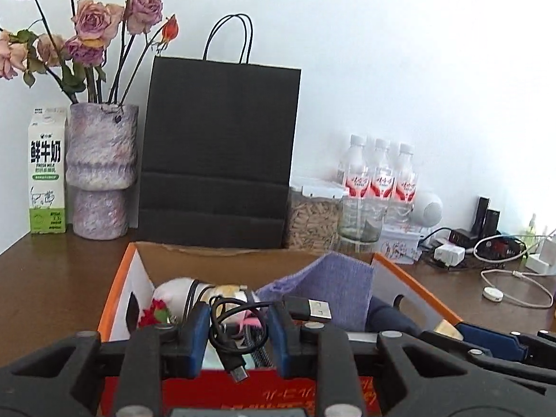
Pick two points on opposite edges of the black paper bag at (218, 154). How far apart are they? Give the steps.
Real size ~ 25.4 cm
Opposite edges: (143, 147), (291, 161)
Size in the image = sqrt((291 - 143)**2 + (161 - 147)**2) = 149 px
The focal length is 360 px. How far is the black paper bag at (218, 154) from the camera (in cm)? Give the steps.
Distance = focal length * real size / size in the image = 360 * 25.4 / 149 = 61.4 cm
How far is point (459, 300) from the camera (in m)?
0.504
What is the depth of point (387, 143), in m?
0.700
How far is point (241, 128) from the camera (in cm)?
58.5
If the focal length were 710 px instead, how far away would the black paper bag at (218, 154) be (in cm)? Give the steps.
Distance = focal length * real size / size in the image = 710 * 25.4 / 149 = 121.0 cm
